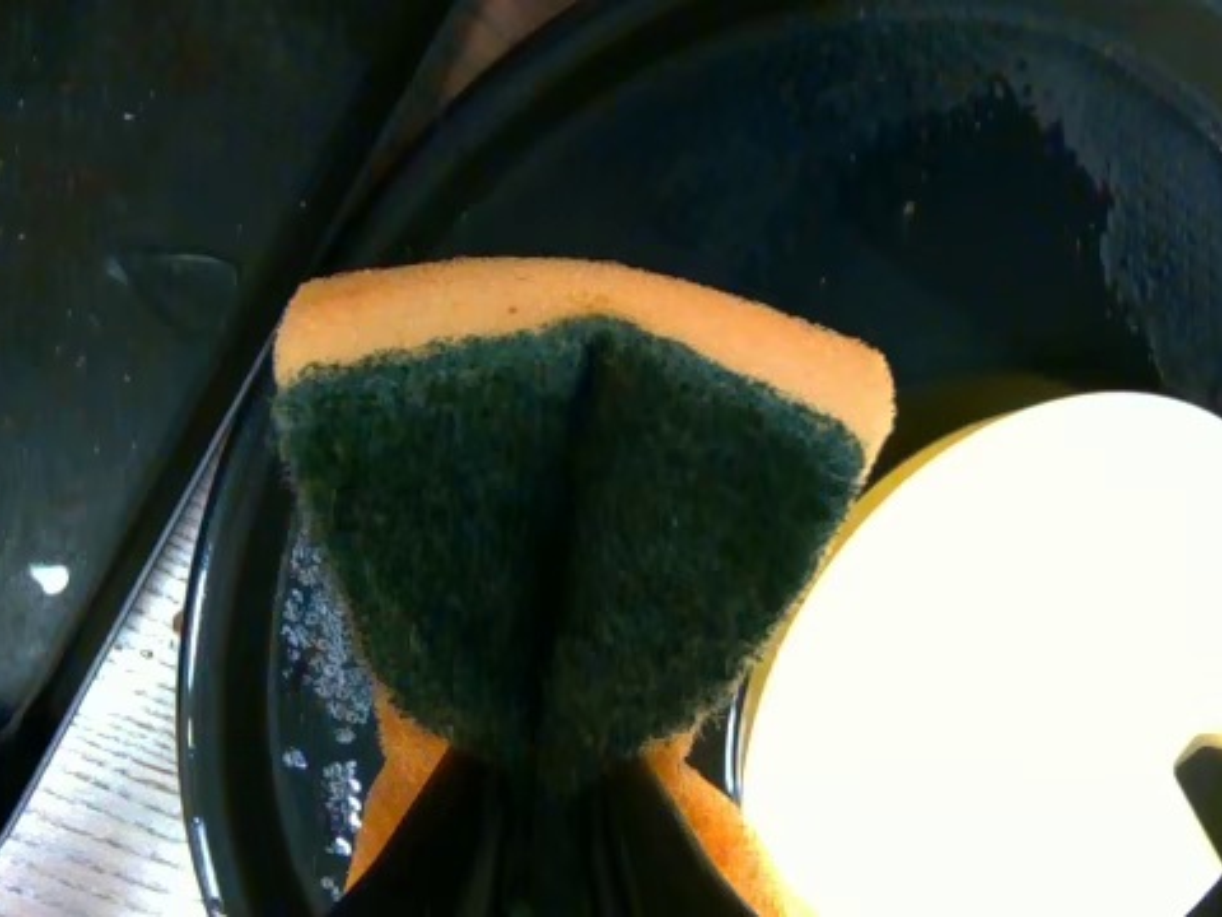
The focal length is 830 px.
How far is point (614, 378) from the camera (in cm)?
7.1
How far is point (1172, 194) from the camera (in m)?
0.22
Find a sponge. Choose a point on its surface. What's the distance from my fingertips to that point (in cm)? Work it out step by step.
Where the fingertips would meet: pixel (532, 752), depth: about 9.5 cm
Sponge: pixel (581, 436), depth: about 7.3 cm
Ahead = object depth - fingertip depth = 7.3 - 9.5 = -2.2 cm
Right of the fingertips: about 0.5 cm
Down from the fingertips: about -3.6 cm
Distance = sqrt(ahead^2 + right^2 + down^2) = sqrt((-2.2)^2 + 0.5^2 + (-3.6)^2) = 4.2 cm
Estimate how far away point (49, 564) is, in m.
0.17
